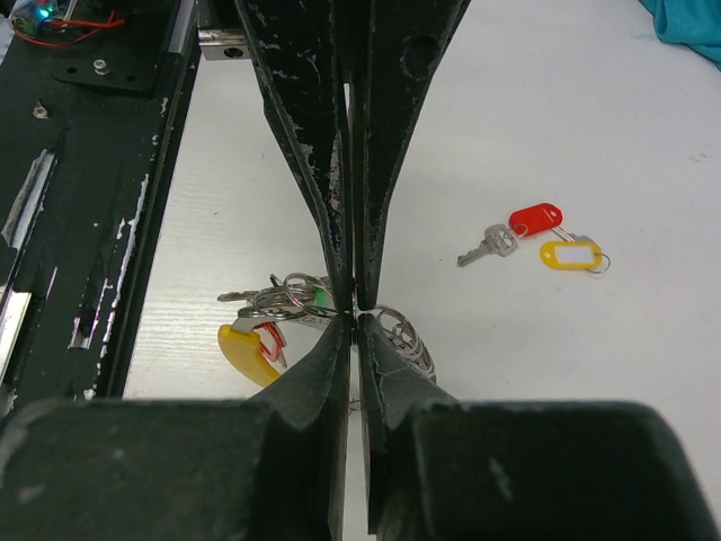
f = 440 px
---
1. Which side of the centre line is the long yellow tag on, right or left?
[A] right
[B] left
[A] right
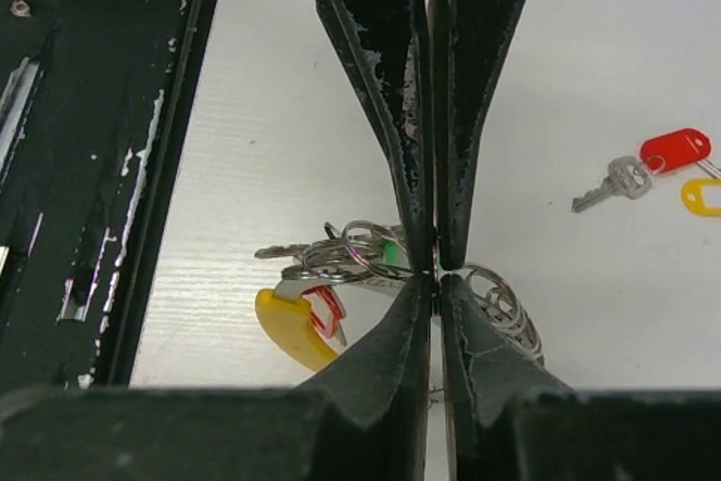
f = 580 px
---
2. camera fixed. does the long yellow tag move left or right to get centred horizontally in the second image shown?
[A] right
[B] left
[B] left
